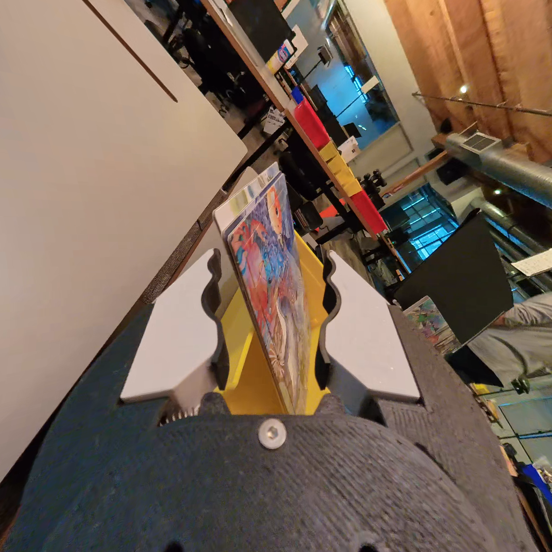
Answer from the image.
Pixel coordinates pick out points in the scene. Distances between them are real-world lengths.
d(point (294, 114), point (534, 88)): 4.03 metres
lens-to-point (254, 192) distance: 0.21 metres
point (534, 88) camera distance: 3.16 metres
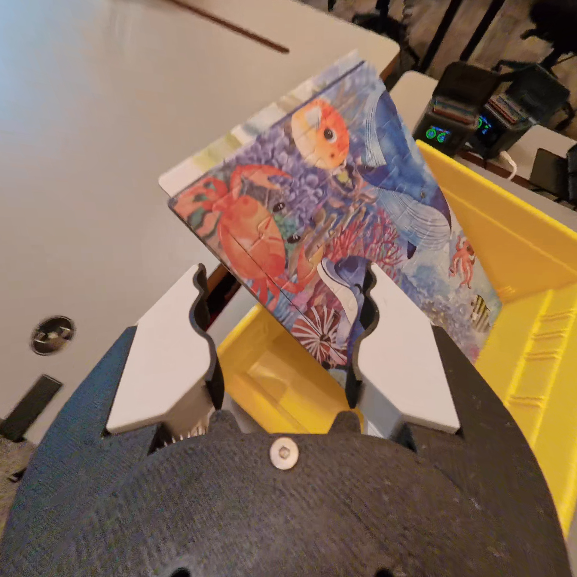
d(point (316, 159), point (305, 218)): 0.05 metres
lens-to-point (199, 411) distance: 0.07 metres
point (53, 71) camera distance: 0.34 metres
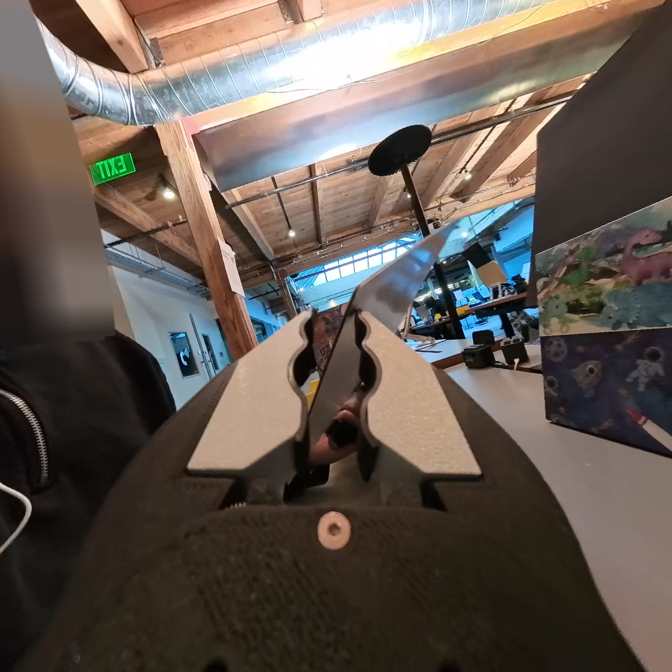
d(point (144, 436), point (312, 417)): 0.30 metres
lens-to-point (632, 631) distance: 0.14 metres
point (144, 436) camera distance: 0.36 metres
